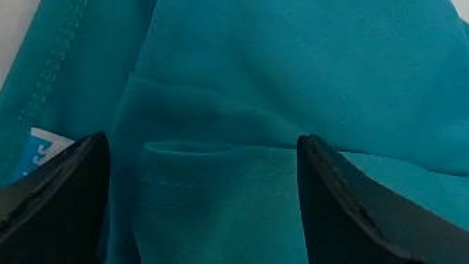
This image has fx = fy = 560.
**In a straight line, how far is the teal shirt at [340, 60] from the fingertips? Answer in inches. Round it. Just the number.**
2

